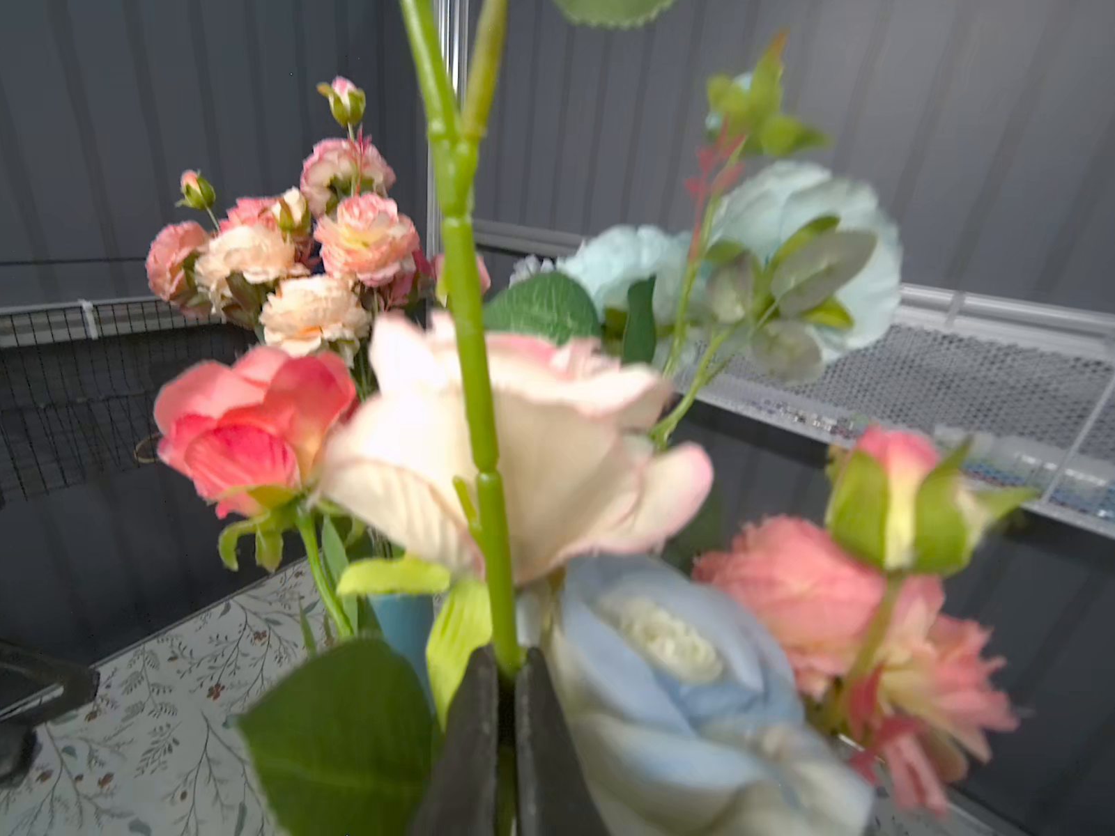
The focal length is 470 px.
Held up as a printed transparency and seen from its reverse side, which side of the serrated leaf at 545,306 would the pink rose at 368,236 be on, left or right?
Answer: right
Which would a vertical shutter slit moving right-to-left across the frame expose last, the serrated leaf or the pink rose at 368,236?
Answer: the pink rose
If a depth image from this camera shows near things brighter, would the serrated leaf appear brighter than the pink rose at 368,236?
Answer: yes
